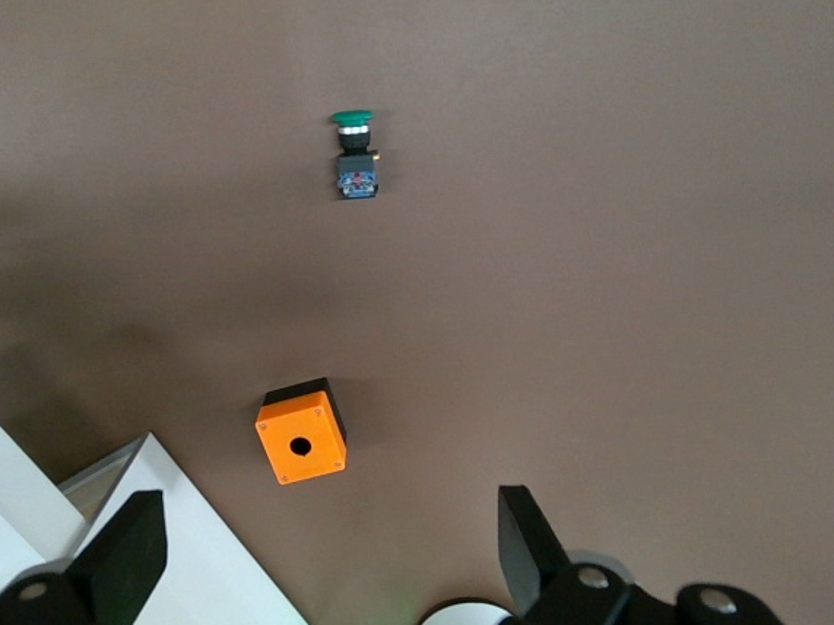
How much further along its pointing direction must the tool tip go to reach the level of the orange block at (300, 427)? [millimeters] 391
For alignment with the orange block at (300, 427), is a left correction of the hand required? yes
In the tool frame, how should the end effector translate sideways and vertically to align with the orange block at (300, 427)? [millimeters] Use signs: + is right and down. -55, 122
